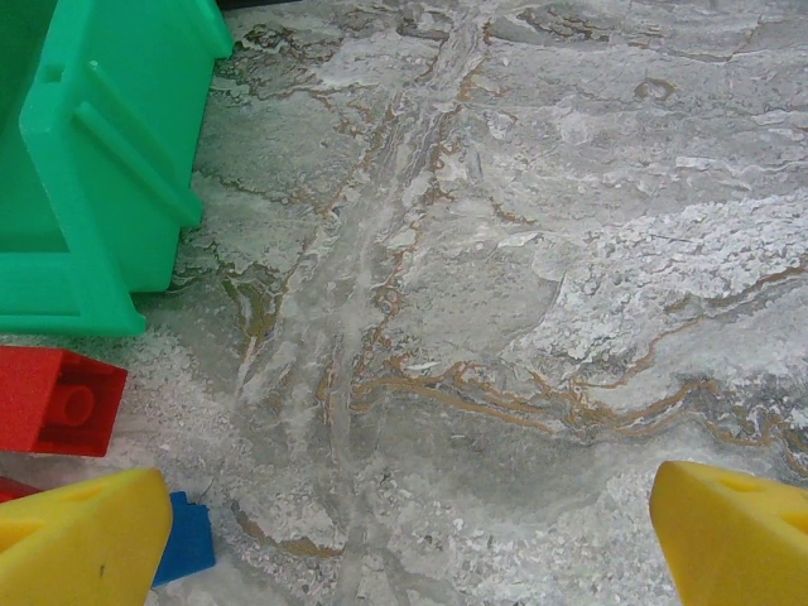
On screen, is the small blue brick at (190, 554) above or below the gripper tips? below
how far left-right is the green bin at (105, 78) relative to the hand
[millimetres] left by 86 millimetres
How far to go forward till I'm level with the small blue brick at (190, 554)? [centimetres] approx. 3.0 centimetres
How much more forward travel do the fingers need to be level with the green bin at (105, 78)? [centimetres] approx. 8.4 centimetres
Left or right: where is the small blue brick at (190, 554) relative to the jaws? left
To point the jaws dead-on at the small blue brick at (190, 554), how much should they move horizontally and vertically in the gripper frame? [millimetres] left by 65 millimetres; down by 57 millimetres
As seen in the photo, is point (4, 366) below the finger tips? no
